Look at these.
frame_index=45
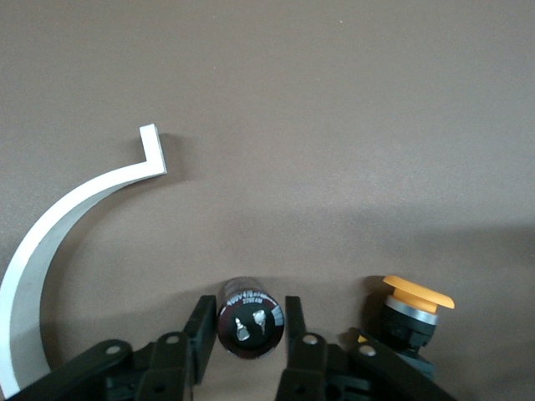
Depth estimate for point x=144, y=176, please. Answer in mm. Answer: Close to 159 mm.
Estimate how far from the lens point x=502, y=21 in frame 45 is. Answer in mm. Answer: About 229 mm.
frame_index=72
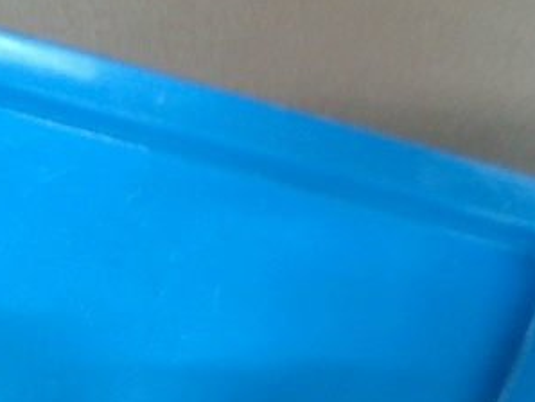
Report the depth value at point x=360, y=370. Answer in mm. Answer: That's 246 mm.
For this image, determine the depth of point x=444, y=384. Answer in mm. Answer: Maybe 250 mm.
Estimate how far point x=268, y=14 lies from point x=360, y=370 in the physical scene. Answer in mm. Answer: ~124 mm
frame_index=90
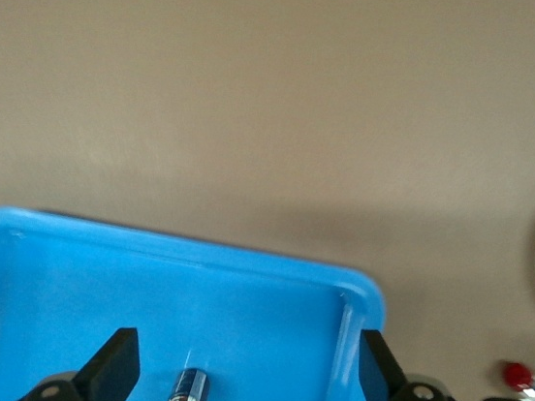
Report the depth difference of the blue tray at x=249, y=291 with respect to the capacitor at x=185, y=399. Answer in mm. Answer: My estimate is 48 mm.
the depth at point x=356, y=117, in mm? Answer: About 326 mm.
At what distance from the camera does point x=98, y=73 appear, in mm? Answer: Roughly 311 mm from the viewpoint.
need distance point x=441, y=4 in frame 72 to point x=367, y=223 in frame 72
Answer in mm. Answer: Looks like 72 mm.
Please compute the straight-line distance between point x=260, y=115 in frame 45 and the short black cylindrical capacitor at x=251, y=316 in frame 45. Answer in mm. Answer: They're about 115 mm apart.
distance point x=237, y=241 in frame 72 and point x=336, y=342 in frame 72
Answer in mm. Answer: Straight line: 51 mm.
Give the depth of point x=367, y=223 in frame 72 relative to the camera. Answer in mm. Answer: Roughly 237 mm from the viewpoint.
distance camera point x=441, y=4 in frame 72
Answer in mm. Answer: 227 mm from the camera.
